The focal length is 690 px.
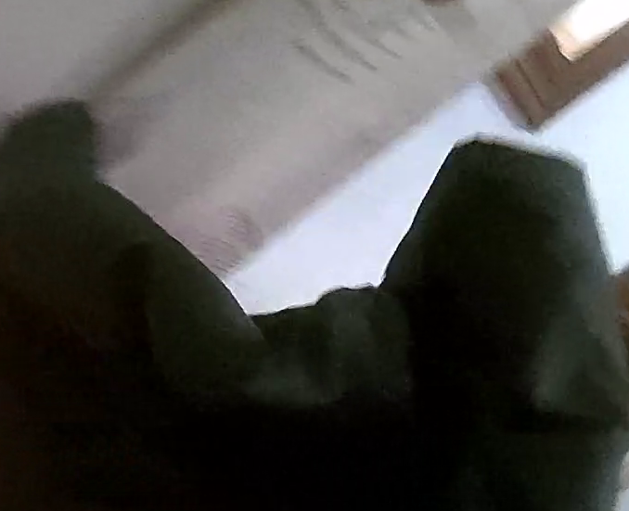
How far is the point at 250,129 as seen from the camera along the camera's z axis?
48.1 cm

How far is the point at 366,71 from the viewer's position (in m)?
0.474

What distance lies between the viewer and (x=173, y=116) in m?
0.448

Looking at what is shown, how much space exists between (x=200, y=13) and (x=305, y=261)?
33.3 cm

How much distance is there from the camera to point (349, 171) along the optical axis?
1.943 feet

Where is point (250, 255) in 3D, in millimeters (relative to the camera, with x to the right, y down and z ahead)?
(-60, -1, 647)

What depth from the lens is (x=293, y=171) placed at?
0.551 meters

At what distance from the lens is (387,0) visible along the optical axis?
40.4cm

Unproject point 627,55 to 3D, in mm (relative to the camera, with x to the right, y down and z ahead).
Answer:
(299, -208, 611)

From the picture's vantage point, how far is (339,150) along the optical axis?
1.819ft

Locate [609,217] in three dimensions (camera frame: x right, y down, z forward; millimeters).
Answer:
(399, -59, 878)

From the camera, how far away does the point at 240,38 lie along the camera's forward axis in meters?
0.415

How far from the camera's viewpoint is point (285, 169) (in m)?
0.545
